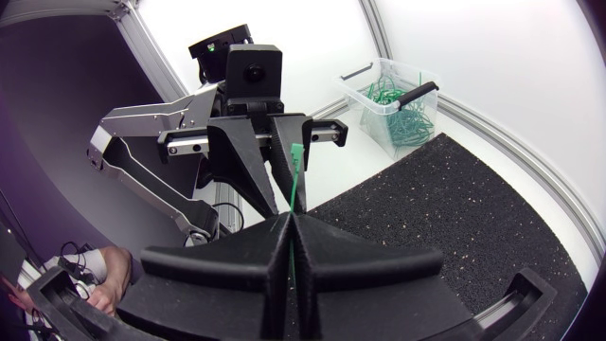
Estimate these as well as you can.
### Length of the straight line joining the point at (297, 93) and the point at (460, 184)? In cm, please.
Roughly 59.4 cm.

### Estimate the camera's range to the point at (396, 13). In cm, please.
The camera is 51.8 cm from the point at (396, 13).

### Is the point at (268, 206) less than 16 cm out from the lens? True or false?
true

### Which lies at a shorter distance from the camera: the point at (460, 184) or the point at (254, 9)?
That's the point at (460, 184).

### So how far away from us is the point at (297, 93) in this picture? In cm, please.
The camera is 74.5 cm from the point at (297, 93).

### How far into the scene is the point at (193, 260), counting from the camera? In cm, please.
3.7 cm.

### Give the depth of the point at (393, 109) relative to the camera. In cm, please.
Estimated at 37.3 cm.

